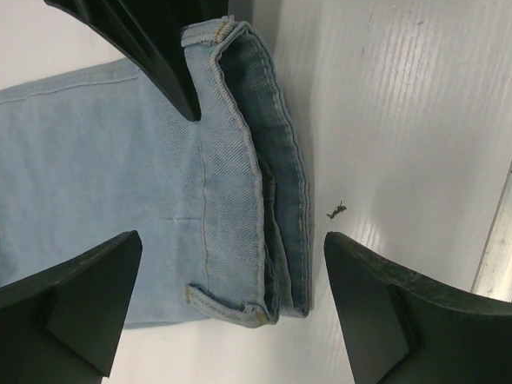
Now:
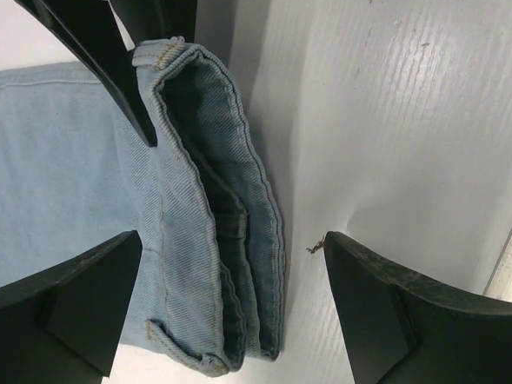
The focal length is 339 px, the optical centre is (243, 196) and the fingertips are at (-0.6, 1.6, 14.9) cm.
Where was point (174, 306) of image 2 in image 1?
[215, 265]
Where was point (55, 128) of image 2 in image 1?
[79, 129]
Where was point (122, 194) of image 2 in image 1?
[148, 180]
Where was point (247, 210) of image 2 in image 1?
[275, 177]
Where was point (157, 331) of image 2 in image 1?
[197, 293]
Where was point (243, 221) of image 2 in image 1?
[273, 187]
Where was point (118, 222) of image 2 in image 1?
[146, 206]
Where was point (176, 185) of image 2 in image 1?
[226, 148]
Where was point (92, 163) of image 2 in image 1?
[117, 156]
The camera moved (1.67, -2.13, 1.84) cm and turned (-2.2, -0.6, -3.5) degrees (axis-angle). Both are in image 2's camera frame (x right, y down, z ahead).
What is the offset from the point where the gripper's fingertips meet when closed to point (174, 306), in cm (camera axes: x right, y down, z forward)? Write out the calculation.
Match in image 1: (215, 265)
Lens distortion: small
Corrected for the turn = (215, 265) rotated by (2.2, 0.6, 3.5) degrees = (215, 250)
Shift in y = 250 − 306 = -56 px
Pixels from centre = 250 − 196 = 54 px
Depth = (focal length × move down − pixels from centre × move ahead) / shift = (339 × (-2.13) − 54 × 1.84) / (-56) = (-722.07 − 99.36) / (-56) = -821.43 / (-56) = 14.7 cm
Right of the camera = (x − centre x) × depth / focal length = (174 − 243) × 14.7 / 339 = -3.0 cm
Down from the camera = (y − centre y) × depth / focal length = (306 − 196) × 14.7 / 339 = 4.8 cm
From the fingertips = (right, down, depth) − fingertips = (-3.0, 4.8, 14.7) − (-0.6, 1.6, 14.9) = (-2.4, 3.2, -0.2) cm
Between the fingers? no
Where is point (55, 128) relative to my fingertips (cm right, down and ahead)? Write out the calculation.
Match in image 1: (79, 129)
Lens distortion: small
Corrected for the turn = (79, 129) rotated by (2.2, 0.6, 3.5) degrees = (87, 106)
Shift in x = 87 − 55 = 32 px
Pixels from centre = 87 − 243 = -156 px
Depth = (focal length × move right − pixels from centre × move ahead) / shift = (339 × 1.67 − (-156) × 1.84) / 32 = (566.13 − (-287.04)) / 32 = 853.17 / 32 = 26.7 cm
Right of the camera = (x − centre x) × depth / focal length = (55 − 243) × 26.7 / 339 = -14.8 cm
Down from the camera = (y − centre y) × depth / focal length = (128 − 196) × 26.7 / 339 = -5.4 cm
From the fingertips = (right, down, depth) − fingertips = (-14.8, -5.4, 26.7) − (-0.6, 1.6, 14.9) = (-14.2, -7.0, 11.8) cm
Between the fingers? no
